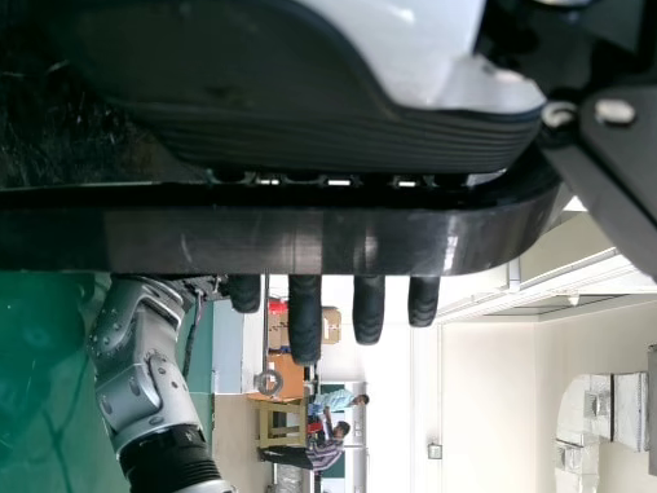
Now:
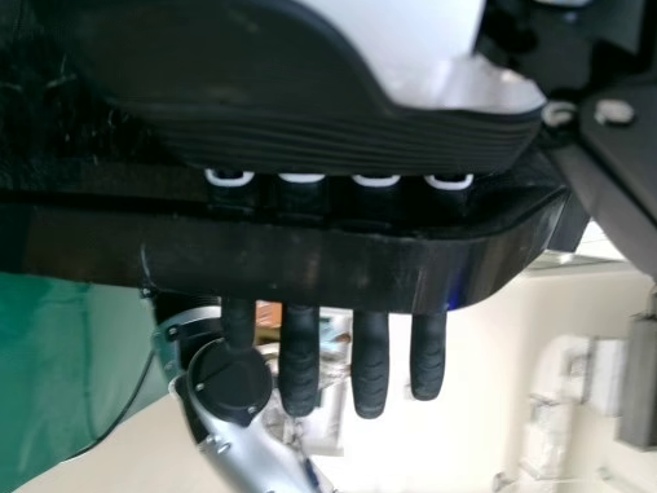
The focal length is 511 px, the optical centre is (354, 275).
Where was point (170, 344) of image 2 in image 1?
out of view
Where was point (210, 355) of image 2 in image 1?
out of view
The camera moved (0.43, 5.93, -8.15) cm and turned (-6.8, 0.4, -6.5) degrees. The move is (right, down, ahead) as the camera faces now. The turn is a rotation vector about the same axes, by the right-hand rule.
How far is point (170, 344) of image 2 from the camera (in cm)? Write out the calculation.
Match in image 1: out of view, so can't triangulate
Depth ≈ 37.5 cm
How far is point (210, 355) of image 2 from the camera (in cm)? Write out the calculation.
Match in image 1: out of view, so can't triangulate
Depth ≈ 36.3 cm
